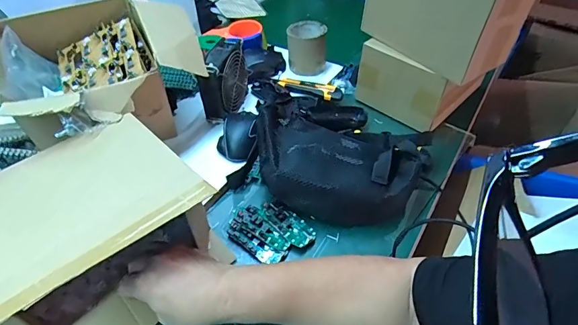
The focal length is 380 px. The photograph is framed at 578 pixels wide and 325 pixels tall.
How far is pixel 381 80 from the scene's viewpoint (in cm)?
68.8

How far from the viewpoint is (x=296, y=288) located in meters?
0.405

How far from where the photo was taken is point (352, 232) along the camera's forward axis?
56.0 centimetres

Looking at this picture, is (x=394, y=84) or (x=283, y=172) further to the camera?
(x=394, y=84)

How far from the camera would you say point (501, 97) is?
43.70 inches

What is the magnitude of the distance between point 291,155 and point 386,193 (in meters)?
0.148

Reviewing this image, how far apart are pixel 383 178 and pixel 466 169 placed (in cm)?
27.0

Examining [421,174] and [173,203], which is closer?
[173,203]

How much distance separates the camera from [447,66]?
76.9 cm

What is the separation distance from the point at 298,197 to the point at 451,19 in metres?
0.375

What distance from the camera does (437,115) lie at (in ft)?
2.193

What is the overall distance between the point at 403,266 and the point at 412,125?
1.131 ft

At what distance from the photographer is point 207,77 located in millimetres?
628

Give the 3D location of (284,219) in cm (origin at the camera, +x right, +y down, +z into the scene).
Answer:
(-0.6, 8.4, 55.9)

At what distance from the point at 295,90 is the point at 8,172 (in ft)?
1.630

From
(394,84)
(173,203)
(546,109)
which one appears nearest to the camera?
(173,203)

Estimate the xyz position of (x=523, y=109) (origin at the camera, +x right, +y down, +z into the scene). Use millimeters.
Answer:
(717, -161, 1157)

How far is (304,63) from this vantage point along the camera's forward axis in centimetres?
83.1

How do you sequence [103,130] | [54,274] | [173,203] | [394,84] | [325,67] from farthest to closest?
1. [325,67]
2. [394,84]
3. [103,130]
4. [173,203]
5. [54,274]

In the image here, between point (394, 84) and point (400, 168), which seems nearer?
point (400, 168)

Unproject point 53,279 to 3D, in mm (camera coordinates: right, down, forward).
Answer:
(-214, 107, 344)

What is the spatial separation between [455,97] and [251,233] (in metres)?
0.404

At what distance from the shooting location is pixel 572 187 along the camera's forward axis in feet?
2.239
